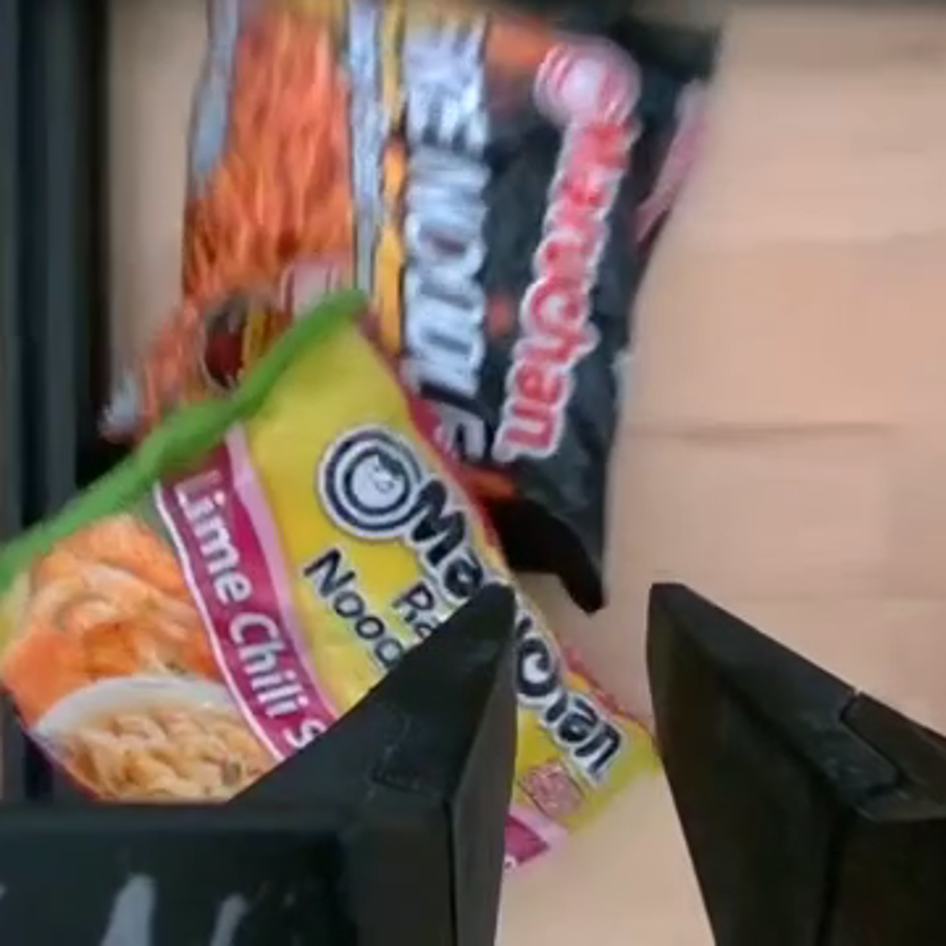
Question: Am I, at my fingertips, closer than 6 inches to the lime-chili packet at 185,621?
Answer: Yes.

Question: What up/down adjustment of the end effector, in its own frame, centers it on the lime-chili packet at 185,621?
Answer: 1.1 inches down.

